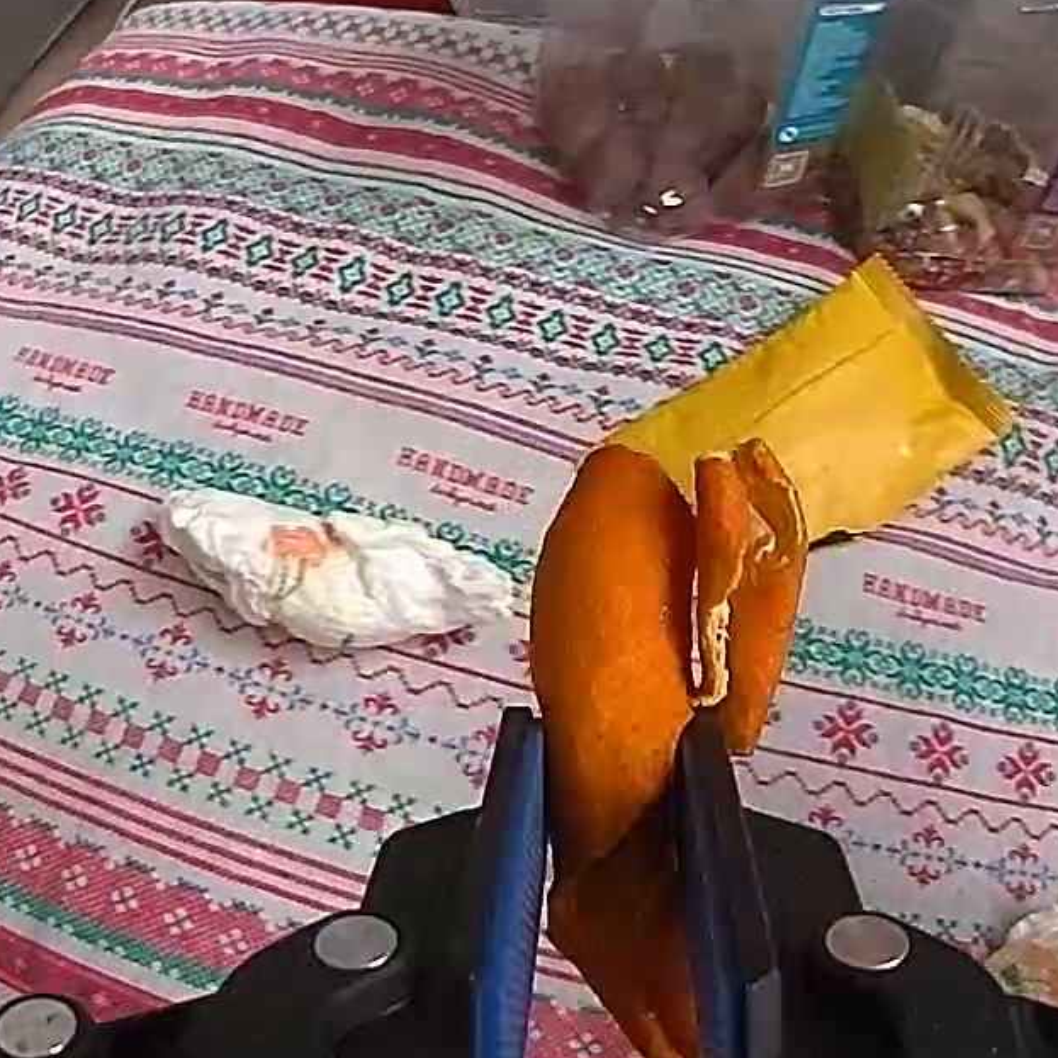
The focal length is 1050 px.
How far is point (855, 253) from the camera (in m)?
0.390
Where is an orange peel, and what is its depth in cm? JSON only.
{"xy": [634, 639], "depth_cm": 11.5}
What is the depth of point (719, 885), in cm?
8.4
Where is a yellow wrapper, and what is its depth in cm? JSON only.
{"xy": [838, 418], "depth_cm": 32.2}
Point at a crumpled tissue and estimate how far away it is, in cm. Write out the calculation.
Pixel: (337, 566)
Opposite edges: (322, 653), (345, 513)
Apparent size = √((345 − 322)² + (653 − 513)²) = 142 px
Real size ≈ 3.6 cm
Distance from the camera = focal length × real size ÷ apparent size = 1050 × 3.6 ÷ 142 = 26.6 cm
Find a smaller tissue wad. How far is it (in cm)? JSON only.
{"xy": [1050, 936], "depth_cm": 23.2}
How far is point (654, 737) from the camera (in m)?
0.111
